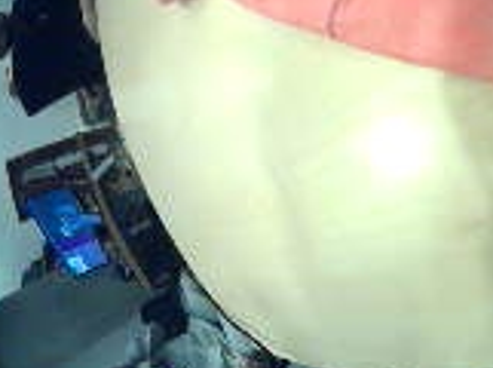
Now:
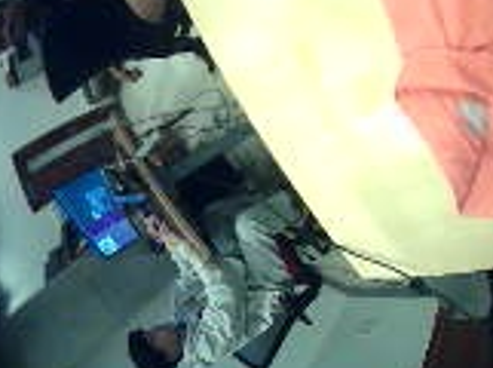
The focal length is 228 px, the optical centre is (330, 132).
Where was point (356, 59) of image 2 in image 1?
[154, 67]
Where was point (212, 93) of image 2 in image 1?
hidden
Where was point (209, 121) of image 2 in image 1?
hidden
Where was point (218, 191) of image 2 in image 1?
hidden
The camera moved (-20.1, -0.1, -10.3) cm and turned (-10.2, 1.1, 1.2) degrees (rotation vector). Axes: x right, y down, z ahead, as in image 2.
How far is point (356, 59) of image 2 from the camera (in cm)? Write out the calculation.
In image 1: (154, 67)
Lens distortion: too large to triangulate
Depth ~ 26.5 cm
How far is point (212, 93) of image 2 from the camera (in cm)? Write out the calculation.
In image 1: hidden, so can't triangulate
Depth ~ 163.5 cm
